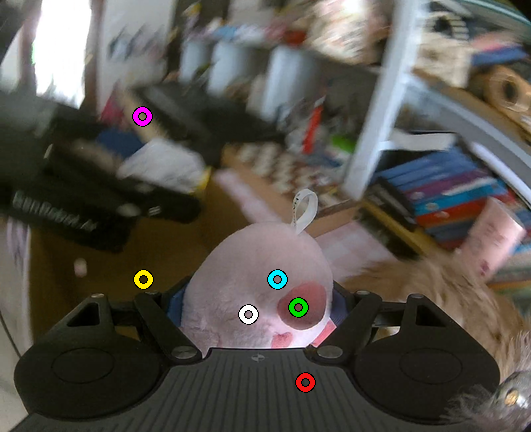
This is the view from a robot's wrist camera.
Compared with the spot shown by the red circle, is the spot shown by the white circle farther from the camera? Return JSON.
{"result": true}
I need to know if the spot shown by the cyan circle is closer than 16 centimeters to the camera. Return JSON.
{"result": true}
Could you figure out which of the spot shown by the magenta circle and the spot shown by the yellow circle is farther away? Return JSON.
{"result": "spot shown by the magenta circle"}
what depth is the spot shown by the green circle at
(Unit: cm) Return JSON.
{"result_cm": 9.4}
